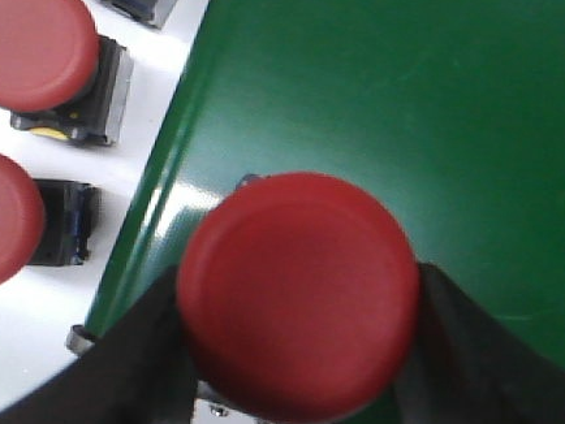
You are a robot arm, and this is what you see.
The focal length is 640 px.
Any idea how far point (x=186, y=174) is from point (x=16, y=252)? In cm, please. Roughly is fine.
5 cm
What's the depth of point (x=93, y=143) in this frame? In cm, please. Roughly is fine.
24 cm
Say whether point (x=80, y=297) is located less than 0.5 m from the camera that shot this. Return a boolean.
True
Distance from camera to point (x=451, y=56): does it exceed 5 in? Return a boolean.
True
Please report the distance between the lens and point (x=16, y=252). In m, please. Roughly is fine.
0.17 m
